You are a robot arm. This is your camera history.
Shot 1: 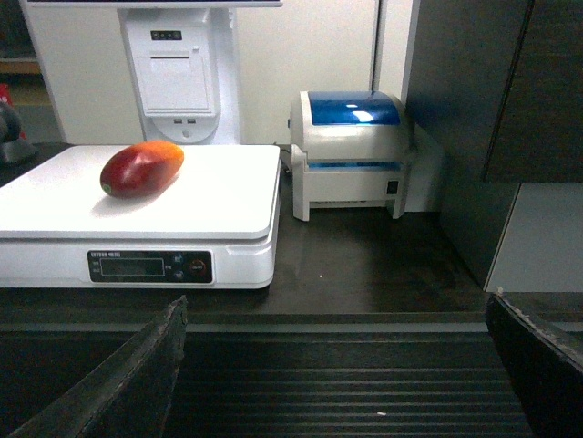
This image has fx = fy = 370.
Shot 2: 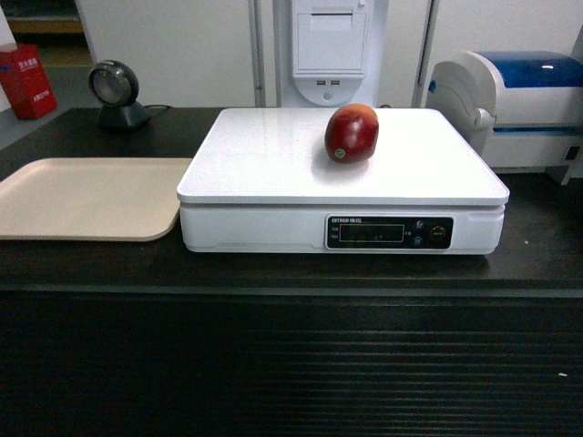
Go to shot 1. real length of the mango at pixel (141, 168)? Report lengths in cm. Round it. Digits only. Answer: 9
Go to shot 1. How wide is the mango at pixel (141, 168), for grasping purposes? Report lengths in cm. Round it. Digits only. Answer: 7
